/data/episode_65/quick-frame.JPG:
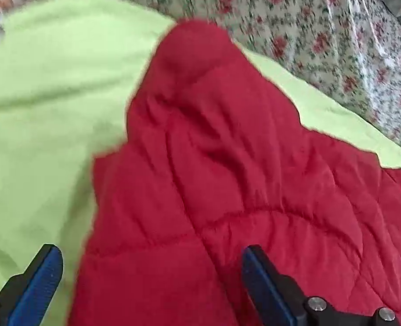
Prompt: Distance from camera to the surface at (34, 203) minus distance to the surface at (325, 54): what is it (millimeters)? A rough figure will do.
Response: -322 millimetres.

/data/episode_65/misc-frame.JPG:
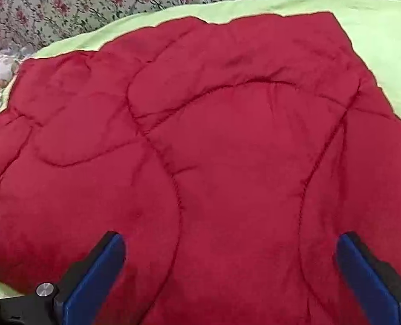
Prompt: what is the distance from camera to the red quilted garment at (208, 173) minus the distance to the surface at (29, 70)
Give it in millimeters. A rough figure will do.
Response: -160 millimetres.

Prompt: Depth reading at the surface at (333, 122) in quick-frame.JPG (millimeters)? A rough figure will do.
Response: 550 millimetres.

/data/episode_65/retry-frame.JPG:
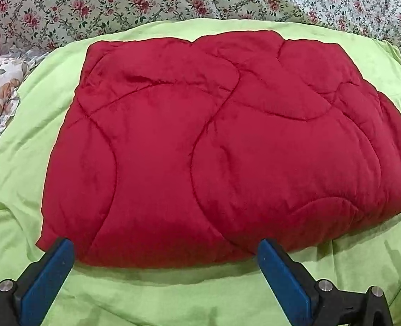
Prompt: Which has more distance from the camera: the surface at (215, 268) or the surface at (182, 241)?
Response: The surface at (215, 268).

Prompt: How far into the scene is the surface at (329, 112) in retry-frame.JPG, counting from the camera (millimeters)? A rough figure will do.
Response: 197 millimetres.

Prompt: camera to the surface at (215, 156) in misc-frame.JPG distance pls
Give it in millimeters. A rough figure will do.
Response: 150 millimetres.

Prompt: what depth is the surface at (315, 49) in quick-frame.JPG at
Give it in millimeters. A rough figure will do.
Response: 499 millimetres.

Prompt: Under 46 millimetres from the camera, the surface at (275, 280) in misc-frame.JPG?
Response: Nope.

